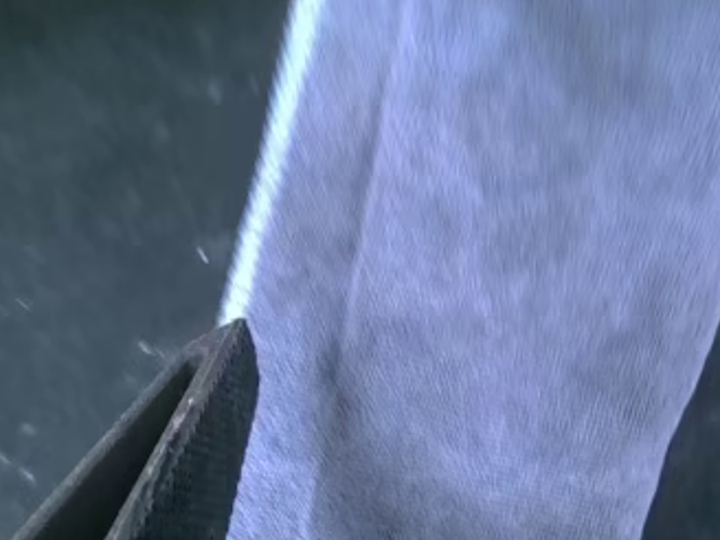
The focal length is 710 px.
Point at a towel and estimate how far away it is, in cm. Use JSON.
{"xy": [525, 227], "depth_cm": 14.3}
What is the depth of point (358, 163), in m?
0.14
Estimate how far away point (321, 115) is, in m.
0.14
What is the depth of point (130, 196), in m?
0.16
